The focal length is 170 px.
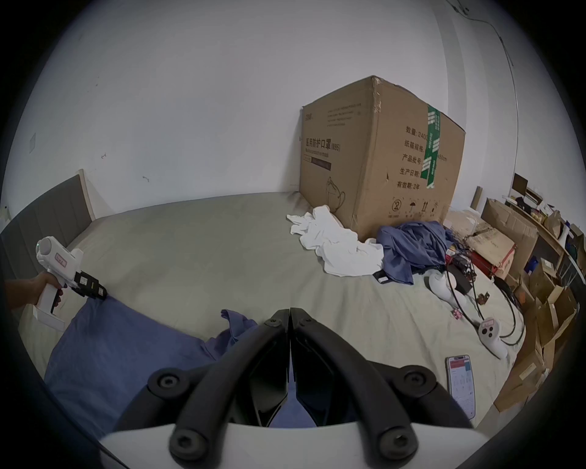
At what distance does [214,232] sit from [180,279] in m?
0.23

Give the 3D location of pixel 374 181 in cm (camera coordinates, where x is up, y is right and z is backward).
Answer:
(14.2, 21.8, -41.8)

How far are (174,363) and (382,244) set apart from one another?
52.0cm

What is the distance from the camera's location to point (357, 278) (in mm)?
394

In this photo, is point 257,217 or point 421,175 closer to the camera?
point 421,175

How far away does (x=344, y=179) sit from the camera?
50.8cm

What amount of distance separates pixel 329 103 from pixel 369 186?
0.36m

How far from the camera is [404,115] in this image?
12.95 inches

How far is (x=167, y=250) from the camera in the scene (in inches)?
17.89

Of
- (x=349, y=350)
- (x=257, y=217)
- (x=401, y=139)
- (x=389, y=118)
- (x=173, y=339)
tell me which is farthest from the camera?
(x=257, y=217)

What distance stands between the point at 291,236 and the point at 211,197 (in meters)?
0.63

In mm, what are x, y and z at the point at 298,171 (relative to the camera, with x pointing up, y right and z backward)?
(370, 34, -972)

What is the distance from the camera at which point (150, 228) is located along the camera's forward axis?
1.850ft

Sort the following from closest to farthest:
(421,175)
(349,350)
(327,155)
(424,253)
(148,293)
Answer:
(349,350)
(148,293)
(424,253)
(421,175)
(327,155)

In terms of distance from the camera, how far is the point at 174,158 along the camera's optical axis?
2.439 ft

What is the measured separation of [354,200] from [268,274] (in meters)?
0.31

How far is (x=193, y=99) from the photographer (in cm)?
61.5

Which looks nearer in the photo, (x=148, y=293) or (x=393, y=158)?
(x=148, y=293)

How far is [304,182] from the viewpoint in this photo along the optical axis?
2.973 ft

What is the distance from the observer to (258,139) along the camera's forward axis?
0.83 metres

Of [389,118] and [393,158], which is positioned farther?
[393,158]

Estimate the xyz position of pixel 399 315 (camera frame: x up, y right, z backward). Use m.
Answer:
(-0.167, 0.222, -0.293)

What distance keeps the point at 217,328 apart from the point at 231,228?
382 millimetres
